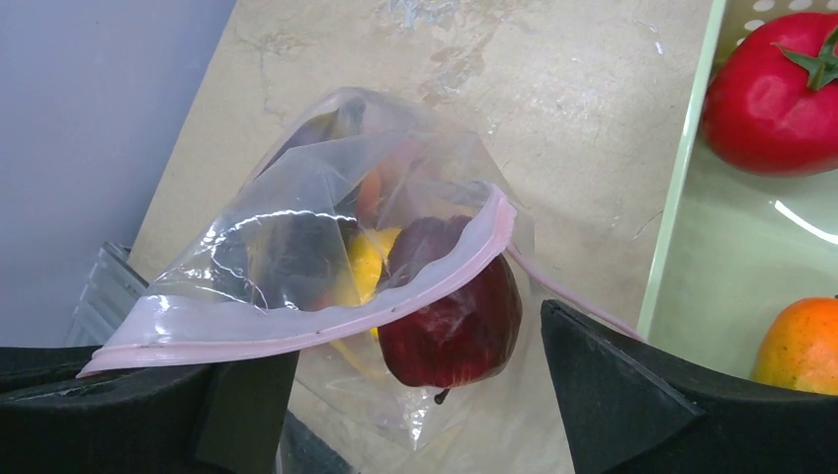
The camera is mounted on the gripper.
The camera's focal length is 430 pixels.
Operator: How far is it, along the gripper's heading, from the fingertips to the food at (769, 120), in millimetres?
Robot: Approx. 94 millimetres.
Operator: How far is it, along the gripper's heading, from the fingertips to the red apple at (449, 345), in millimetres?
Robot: Approx. 15 millimetres.
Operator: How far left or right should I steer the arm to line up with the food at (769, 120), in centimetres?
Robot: Right by 16.2 centimetres.
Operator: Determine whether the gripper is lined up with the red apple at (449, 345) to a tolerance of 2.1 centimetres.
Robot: No.
